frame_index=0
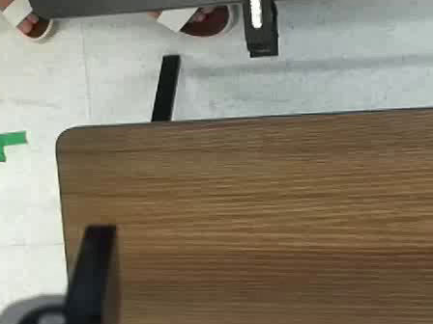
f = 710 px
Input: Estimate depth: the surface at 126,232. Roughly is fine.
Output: 606 mm.
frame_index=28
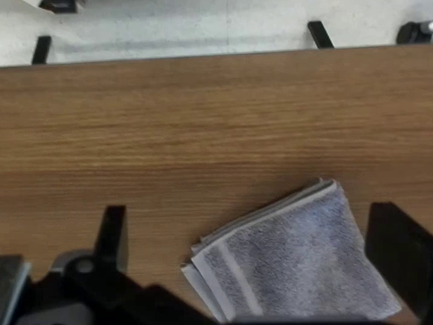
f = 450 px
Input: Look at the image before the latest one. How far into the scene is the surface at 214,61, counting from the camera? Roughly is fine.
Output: 1349 mm.
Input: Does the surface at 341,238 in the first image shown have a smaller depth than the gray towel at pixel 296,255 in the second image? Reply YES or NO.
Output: NO.
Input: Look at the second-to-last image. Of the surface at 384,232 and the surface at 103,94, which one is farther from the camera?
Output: The surface at 103,94.
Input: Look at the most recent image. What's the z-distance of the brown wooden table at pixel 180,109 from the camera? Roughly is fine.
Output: 462 mm.
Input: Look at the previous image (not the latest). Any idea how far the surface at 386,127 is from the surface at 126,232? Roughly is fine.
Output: 234 mm.
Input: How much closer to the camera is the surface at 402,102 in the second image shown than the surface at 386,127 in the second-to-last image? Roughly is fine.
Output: 91 mm.
